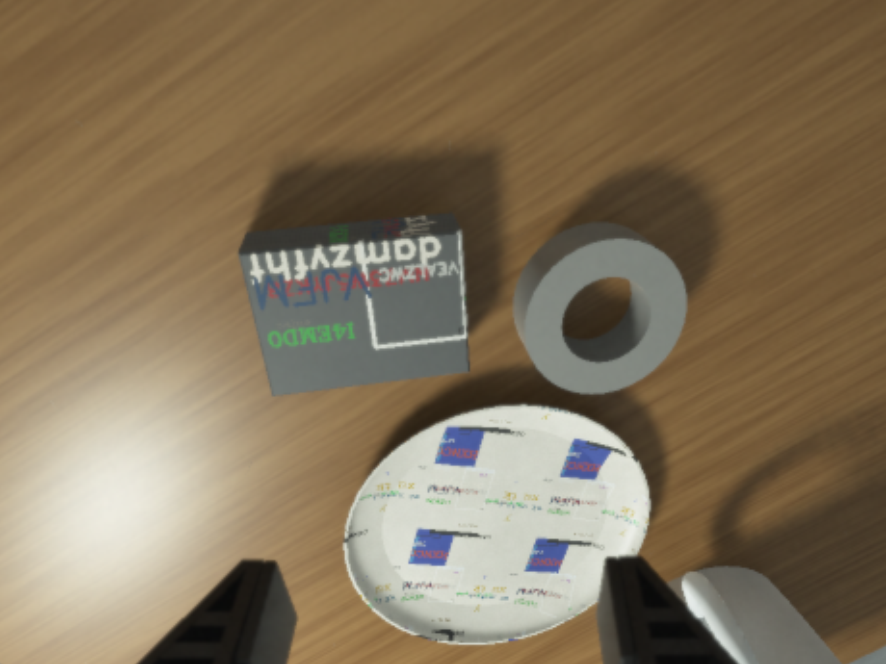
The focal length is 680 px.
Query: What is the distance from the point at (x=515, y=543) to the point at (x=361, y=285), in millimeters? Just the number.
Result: 145
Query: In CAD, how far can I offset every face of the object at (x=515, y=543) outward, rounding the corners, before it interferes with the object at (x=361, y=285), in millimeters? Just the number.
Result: 21
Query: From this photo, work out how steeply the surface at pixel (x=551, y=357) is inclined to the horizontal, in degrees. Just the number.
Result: 0
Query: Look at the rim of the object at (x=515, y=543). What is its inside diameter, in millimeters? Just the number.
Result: 128
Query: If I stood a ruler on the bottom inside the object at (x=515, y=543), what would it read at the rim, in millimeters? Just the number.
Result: 9
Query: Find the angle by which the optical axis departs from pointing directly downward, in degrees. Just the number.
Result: 26
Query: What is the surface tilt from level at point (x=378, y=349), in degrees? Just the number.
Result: 0
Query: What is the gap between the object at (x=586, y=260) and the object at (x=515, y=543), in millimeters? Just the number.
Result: 12
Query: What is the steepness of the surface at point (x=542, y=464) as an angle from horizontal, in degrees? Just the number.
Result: 0
